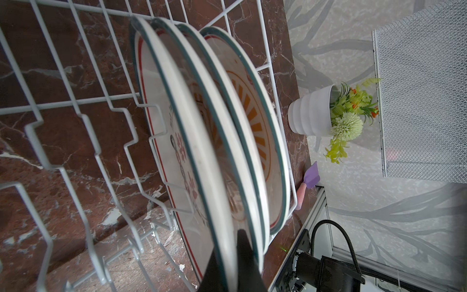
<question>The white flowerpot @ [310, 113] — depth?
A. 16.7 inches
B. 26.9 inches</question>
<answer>A.</answer>
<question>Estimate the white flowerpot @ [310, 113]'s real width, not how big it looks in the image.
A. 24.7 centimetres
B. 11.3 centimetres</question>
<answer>B.</answer>
